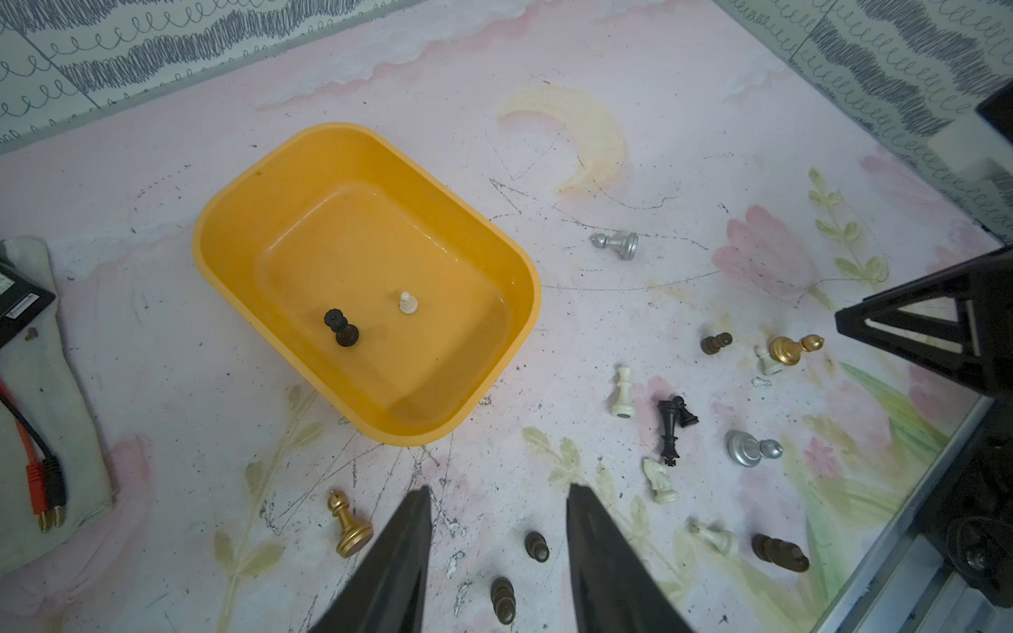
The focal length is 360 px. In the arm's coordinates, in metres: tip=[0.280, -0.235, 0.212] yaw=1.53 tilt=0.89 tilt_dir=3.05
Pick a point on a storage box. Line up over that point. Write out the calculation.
Storage box: at (350, 237)
Spot straight below the gripper: (486, 488)
Offset right in the image ≈ -0.128 m
Offset up in the image ≈ 0.200 m
Image right, in the arm's axes = (cos(yaw), sin(yaw)) = (cos(1.53), sin(1.53)) = (0.041, 0.999)
Image up, in the arm's axes = (-sin(yaw), cos(yaw)) = (-0.999, 0.041)
Move = offset right × image right + offset up × image up = -0.128 × (0.041, 0.999) + 0.200 × (-0.999, 0.041) = (-0.205, -0.120) m
New position = tip + move = (0.280, -0.235) + (-0.205, -0.120) = (0.075, -0.355) m
Length of the move = √((-0.205)² + (-0.120)²) = 0.238 m
Lined up already (within 0.02 m)? 0.238 ≥ 0.02, so no
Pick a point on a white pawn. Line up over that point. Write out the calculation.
White pawn: at (406, 303)
Spot straight below the gripper: (486, 488)
Offset right in the image ≈ -0.070 m
Offset up in the image ≈ 0.135 m
Image right, in the arm's axes = (cos(yaw), sin(yaw)) = (cos(1.53), sin(1.53)) = (0.041, 0.999)
Image up, in the arm's axes = (-sin(yaw), cos(yaw)) = (-0.999, 0.041)
Move = offset right × image right + offset up × image up = -0.070 × (0.041, 0.999) + 0.135 × (-0.999, 0.041) = (-0.138, -0.064) m
New position = tip + move = (0.280, -0.235) + (-0.138, -0.064) = (0.142, -0.299) m
Length of the move = √((-0.138)² + (-0.064)²) = 0.152 m
Lined up already (within 0.02 m)? 0.152 ≥ 0.02, so no
